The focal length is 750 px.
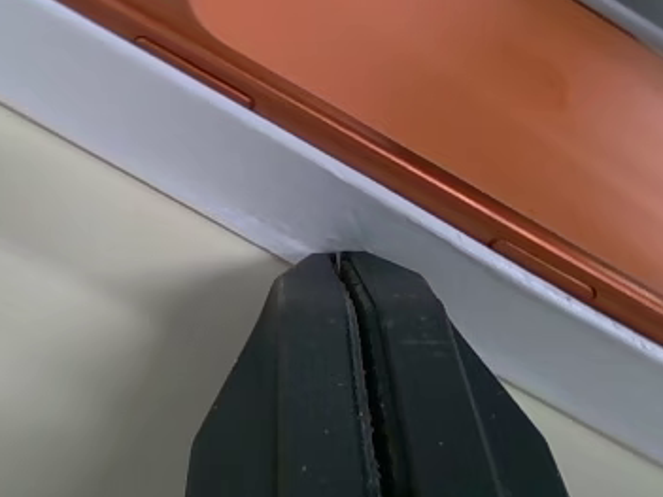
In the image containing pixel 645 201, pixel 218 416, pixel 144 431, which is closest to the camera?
pixel 218 416

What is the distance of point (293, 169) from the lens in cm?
9.4

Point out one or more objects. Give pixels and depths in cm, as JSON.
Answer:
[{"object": "orange phone", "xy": [459, 78], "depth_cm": 11.5}]

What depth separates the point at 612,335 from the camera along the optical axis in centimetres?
10.0

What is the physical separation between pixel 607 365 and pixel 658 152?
0.05m

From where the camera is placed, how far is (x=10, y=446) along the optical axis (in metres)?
0.08

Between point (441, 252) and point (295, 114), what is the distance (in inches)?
1.02

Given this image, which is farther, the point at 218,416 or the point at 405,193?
the point at 405,193

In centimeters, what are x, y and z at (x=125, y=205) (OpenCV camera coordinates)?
(-2.9, -0.6, 10.4)

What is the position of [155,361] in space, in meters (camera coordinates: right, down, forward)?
(-0.022, 0.014, 0.094)

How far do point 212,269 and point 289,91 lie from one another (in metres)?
0.03

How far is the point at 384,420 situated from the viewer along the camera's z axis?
0.207 feet

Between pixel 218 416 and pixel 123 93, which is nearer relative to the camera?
pixel 218 416

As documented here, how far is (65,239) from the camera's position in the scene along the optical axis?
97 millimetres

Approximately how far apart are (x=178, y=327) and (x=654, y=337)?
65mm

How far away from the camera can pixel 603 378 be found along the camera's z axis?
0.353ft

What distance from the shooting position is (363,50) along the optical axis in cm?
10.7

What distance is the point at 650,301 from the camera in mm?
104
